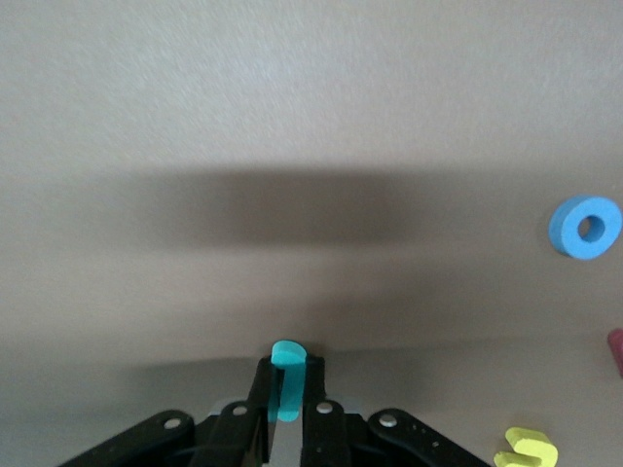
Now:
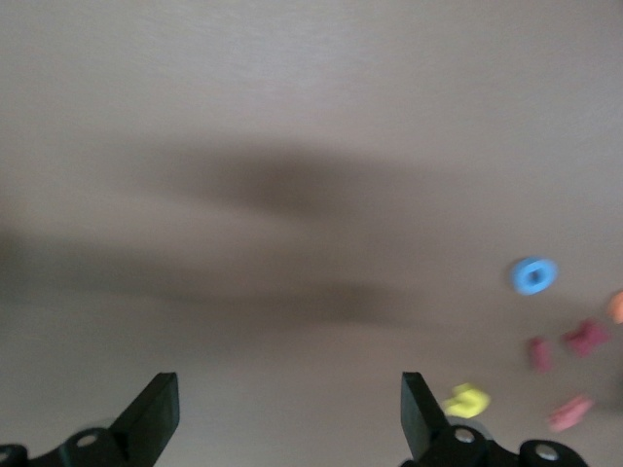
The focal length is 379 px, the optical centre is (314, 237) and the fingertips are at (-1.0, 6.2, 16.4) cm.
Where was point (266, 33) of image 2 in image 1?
out of view
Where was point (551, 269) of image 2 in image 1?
[610, 211]
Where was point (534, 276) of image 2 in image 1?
[589, 226]
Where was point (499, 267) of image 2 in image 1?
[531, 223]
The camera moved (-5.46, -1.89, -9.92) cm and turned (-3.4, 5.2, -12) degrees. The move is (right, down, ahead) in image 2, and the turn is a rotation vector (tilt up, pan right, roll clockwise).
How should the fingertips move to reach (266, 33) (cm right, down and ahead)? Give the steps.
Same point in image 1: out of view, so can't triangulate
Estimated depth ≈ 19.4 cm
Right of the camera ≈ -2.5 cm
Down from the camera ≈ -10.6 cm
From the fingertips = (right, down, depth) − fingertips = (-2.5, -10.6, 19.4) − (-1.0, 6.2, 16.4) = (-1.5, -16.8, 3.0) cm
If I closed now, would that point be between the fingertips? no
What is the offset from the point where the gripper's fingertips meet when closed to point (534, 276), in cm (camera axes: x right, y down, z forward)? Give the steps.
Same point in image 1: (589, 226)
Lens distortion: small
With the camera's turn undone = (589, 226) rotated by (3.4, -5.2, 12) degrees = (538, 256)
Shift in y = 256 − 276 = -20 px
Pixels from centre = 256 − 237 = 19 px
Depth = (focal length × move down − pixels from centre × move ahead) / shift = (379 × (-1.89) − 19 × (-9.92)) / (-20) = (-716.31 − (-188.48)) / (-20) = -527.83 / (-20) = 26.4 cm
Right of the camera ≈ 15.5 cm
Down from the camera ≈ 2.7 cm
From the fingertips = (right, down, depth) − fingertips = (15.5, 2.7, 26.4) − (-1.0, 6.2, 16.4) = (16.5, -3.5, 10.0) cm
If I closed now, would that point be between the fingertips? no
